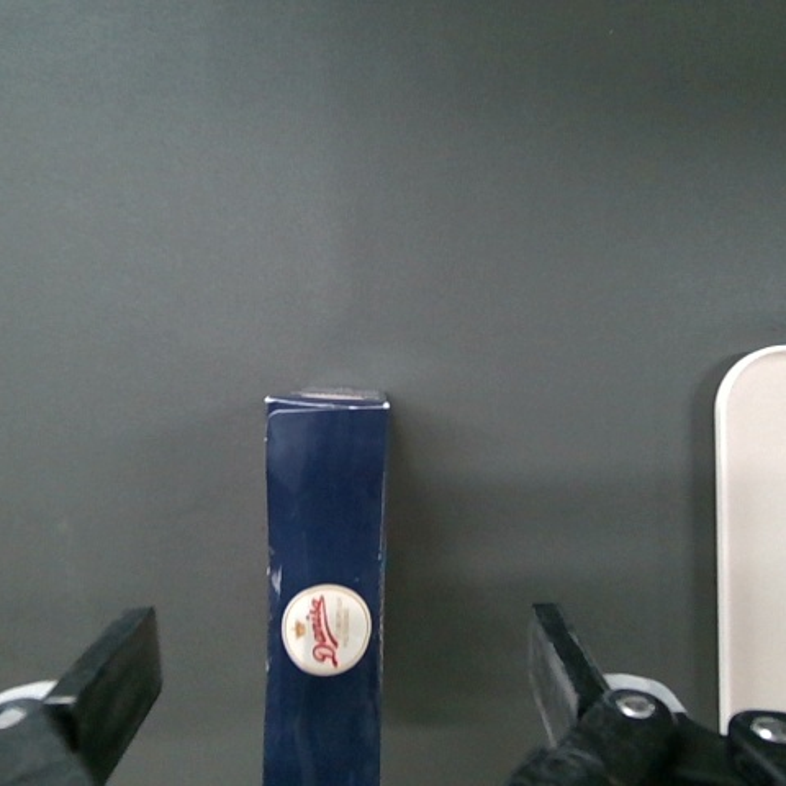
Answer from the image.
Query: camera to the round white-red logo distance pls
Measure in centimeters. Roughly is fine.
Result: 21
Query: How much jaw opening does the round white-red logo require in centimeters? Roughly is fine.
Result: 3
